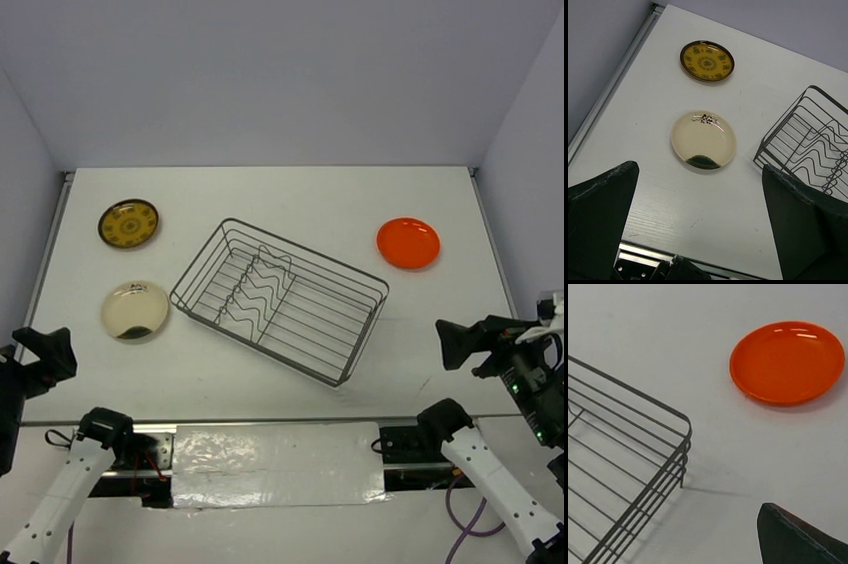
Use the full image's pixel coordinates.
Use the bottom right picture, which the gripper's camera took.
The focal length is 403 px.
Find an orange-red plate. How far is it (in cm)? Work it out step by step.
Position in the image: (788, 362)
Endpoints: (729, 363), (845, 363)
Span in the image = 845 - 729 = 116 px
Actual span ≈ 15.6 cm
Depth = focal length · actual span / span in the image = 403 · 15.6 / 116 = 54.2 cm
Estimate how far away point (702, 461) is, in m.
0.531
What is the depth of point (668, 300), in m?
0.707
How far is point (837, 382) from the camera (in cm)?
54.7
